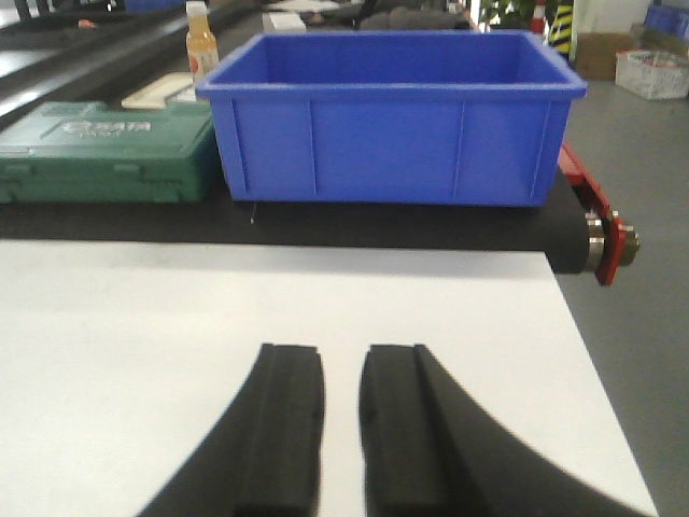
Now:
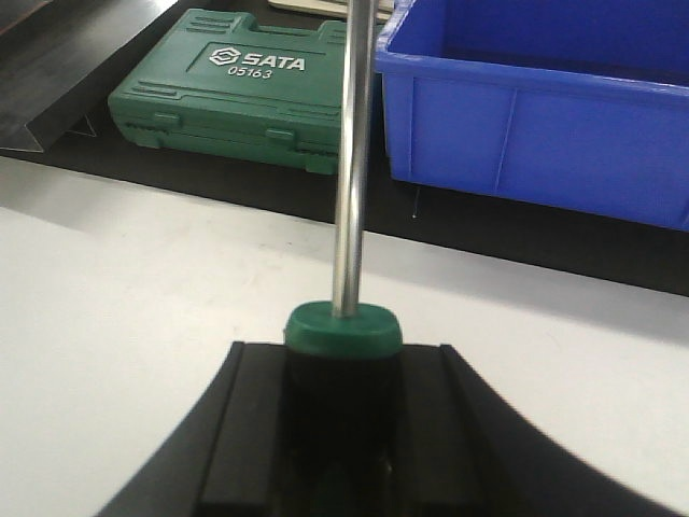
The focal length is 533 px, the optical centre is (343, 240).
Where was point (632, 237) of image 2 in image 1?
[424, 215]
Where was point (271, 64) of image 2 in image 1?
[121, 128]
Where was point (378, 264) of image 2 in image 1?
[225, 264]
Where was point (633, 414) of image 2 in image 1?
[437, 324]
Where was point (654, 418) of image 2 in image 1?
[453, 324]
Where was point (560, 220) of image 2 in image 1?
[369, 211]
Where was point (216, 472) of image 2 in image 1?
on the gripper
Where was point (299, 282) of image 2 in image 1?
[150, 285]
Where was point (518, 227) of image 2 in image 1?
[338, 221]
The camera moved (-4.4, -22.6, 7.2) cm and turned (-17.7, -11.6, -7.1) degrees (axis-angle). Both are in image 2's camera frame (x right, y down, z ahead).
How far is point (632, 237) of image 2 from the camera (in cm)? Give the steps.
Same point in image 1: (424, 215)
Lens distortion: small
Without the rotation = (424, 215) rotated by (17.7, 11.6, 7.1) degrees = (563, 54)
Parallax in y = 54 - 237 = -183 px
Pixels from centre = 54 - 240 = -186 px
Depth = (focal length × move down - pixels from centre × move ahead) / parallax = (533 × (-22.6) - (-186) × 7.2) / (-183) = (-12045.8 - (-1339.2)) / (-183) = -10706.6 / (-183) = 58.5 cm
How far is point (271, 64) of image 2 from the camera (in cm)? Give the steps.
Same point in image 1: (121, 128)
Lens distortion: small
Without the rotation = (121, 128) rotated by (17.7, 11.6, 7.1) degrees = (247, -72)
Parallax in y = -72 - 64 = -136 px
Pixels from centre = -72 - 240 = -312 px
Depth = (focal length × move down - pixels from centre × move ahead) / parallax = (533 × (-22.6) - (-312) × 7.2) / (-136) = (-12045.8 - (-2246.4)) / (-136) = -9799.4 / (-136) = 72.1 cm
